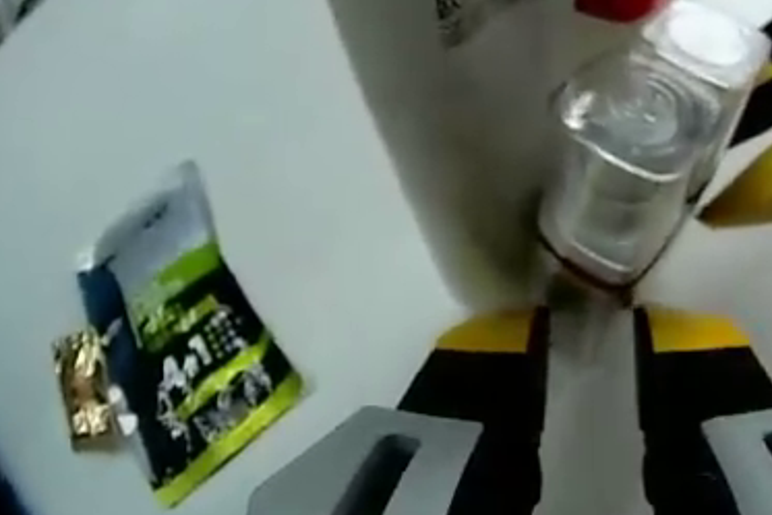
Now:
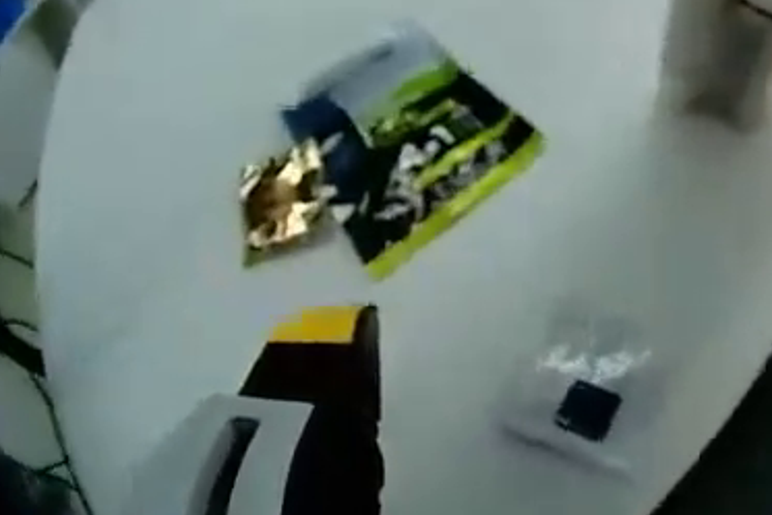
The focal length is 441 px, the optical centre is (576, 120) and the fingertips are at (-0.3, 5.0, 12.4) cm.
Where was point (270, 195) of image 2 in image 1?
[73, 383]
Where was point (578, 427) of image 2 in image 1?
out of view
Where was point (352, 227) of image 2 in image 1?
[145, 438]
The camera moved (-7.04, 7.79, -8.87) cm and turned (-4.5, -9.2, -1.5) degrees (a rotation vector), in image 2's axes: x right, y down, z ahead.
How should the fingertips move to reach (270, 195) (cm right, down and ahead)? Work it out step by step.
Same point in image 1: (73, 383)
Lens distortion: too large to triangulate
Depth ~ 21.0 cm
Right of the camera ~ -18.0 cm
Down from the camera ~ 4.4 cm
Offset = (right, down, depth) - fingertips = (-18.0, 4.4, 21.0) - (-0.3, 5.0, 12.4) = (-17.7, -0.6, 8.6) cm
Would closing now pinch that exact spot? no
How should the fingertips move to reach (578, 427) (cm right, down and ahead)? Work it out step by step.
Same point in image 1: out of view, so can't triangulate
Depth ~ 14.5 cm
Right of the camera ~ 0.1 cm
Down from the camera ~ 12.2 cm
Offset = (right, down, depth) - fingertips = (0.1, 12.2, 14.5) - (-0.3, 5.0, 12.4) = (0.4, 7.2, 2.1) cm
Would closing now pinch that exact spot? no
